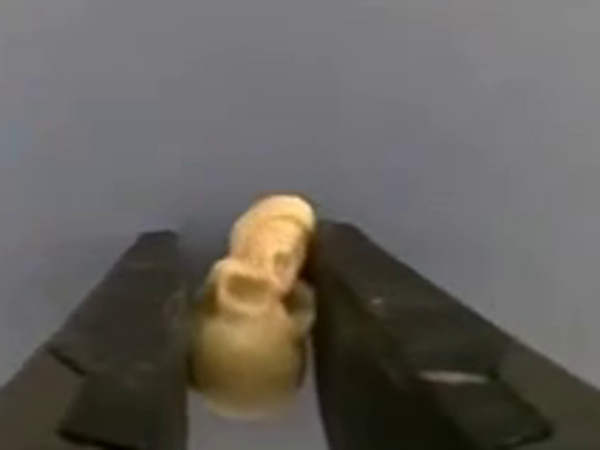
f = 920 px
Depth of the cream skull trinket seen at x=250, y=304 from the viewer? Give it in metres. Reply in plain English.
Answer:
Relative to the camera, the cream skull trinket seen at x=250, y=304 sits at a depth of 0.099 metres.
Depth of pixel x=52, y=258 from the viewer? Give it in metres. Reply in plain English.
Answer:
Relative to the camera, pixel x=52, y=258 sits at a depth of 0.103 metres.
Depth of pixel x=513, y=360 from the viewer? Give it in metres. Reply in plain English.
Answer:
Relative to the camera, pixel x=513, y=360 sits at a depth of 0.077 metres.
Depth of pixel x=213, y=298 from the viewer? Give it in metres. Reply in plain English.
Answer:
Relative to the camera, pixel x=213, y=298 sits at a depth of 0.100 metres.
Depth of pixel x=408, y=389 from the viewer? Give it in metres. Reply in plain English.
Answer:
Relative to the camera, pixel x=408, y=389 sits at a depth of 0.076 metres.
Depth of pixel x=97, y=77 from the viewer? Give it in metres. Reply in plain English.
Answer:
Relative to the camera, pixel x=97, y=77 sits at a depth of 0.100 metres.
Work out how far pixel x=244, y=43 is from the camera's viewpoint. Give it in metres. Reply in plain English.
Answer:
From the viewpoint of this photo, pixel x=244, y=43 is 0.103 metres away.
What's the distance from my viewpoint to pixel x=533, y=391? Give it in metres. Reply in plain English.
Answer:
The camera is separated from pixel x=533, y=391 by 0.072 metres.
